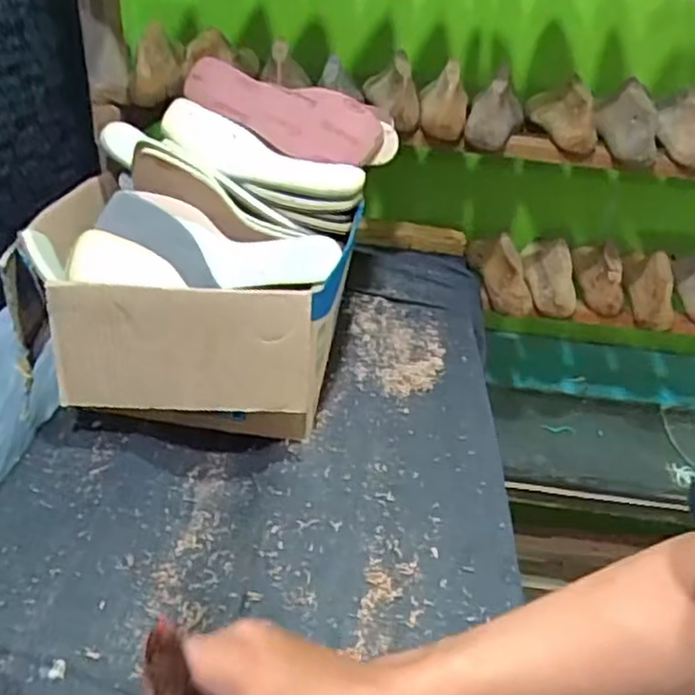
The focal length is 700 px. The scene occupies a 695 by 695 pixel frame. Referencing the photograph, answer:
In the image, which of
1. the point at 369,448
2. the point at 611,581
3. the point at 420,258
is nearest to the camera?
the point at 611,581

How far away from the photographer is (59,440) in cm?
68.1

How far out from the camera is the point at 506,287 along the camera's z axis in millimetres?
1015

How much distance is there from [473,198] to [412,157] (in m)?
0.20

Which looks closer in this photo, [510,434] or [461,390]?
[461,390]

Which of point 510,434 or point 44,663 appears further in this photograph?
point 510,434

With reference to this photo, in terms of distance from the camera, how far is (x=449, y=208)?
1.38 metres

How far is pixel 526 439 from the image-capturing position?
3.855ft

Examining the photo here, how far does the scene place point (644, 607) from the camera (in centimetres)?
36.4

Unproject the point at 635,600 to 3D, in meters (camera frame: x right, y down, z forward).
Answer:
(0.152, 0.134, 0.368)

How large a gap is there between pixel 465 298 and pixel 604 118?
0.982 feet

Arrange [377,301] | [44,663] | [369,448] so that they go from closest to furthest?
[44,663], [369,448], [377,301]

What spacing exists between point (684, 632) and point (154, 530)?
44.4cm

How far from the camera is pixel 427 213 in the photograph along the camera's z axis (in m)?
1.39

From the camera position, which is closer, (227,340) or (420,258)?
(227,340)

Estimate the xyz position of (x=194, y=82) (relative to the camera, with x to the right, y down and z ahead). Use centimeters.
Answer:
(-17.6, -30.5, 80.1)

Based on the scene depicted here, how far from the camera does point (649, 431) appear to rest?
1213 mm

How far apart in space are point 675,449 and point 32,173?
1.08 m

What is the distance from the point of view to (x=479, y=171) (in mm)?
1257

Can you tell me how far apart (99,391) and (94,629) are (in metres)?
0.20

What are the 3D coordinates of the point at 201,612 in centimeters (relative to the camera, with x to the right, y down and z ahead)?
(-11.7, 21.3, 56.0)

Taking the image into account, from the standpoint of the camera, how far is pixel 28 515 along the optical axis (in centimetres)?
60.0

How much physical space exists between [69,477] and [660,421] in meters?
1.02
